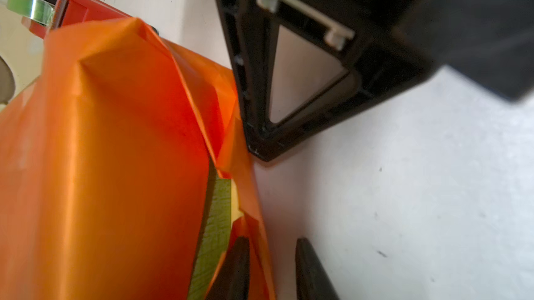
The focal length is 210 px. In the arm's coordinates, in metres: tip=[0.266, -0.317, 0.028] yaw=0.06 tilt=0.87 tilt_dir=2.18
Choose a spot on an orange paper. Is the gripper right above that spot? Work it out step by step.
Orange paper: pixel (105, 157)
Going straight down, the gripper lands at: (288, 244)
Error right in the image: about -0.019 m
Error up in the image: about 0.035 m
Image right, in the arm's axes = (cos(yaw), sin(yaw)) = (cos(0.06), sin(0.06)) = (0.998, 0.060)
Image up, in the arm's axes = (-sin(yaw), cos(yaw)) = (-0.060, 0.998)
Move = error right * image right + error up * image up = -0.019 * (0.998, 0.060) + 0.035 * (-0.060, 0.998) = (-0.021, 0.034) m
Goal = tip + move = (0.266, -0.317) + (-0.021, 0.034) = (0.245, -0.283) m
Length of the move = sqrt((-0.021)^2 + 0.034^2) = 0.040 m
Lined up (within 0.02 m)? 0.040 >= 0.02, so no
